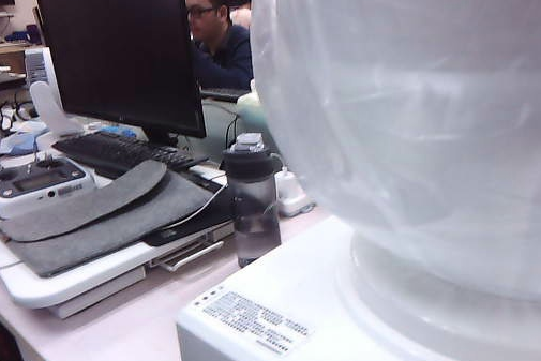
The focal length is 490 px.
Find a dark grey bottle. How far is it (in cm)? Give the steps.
Position in the image: (250, 167)
Endpoints: (232, 201), (275, 195)
Span in the image = √((275 − 232)² + (201 − 195)²) = 43 px
Physical span ≈ 6.2 cm
Depth = focal length × physical span ÷ span in the image = 490 × 6.2 ÷ 43 = 70.7 cm
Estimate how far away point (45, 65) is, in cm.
132.0
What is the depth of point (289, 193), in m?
0.918
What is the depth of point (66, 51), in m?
1.133
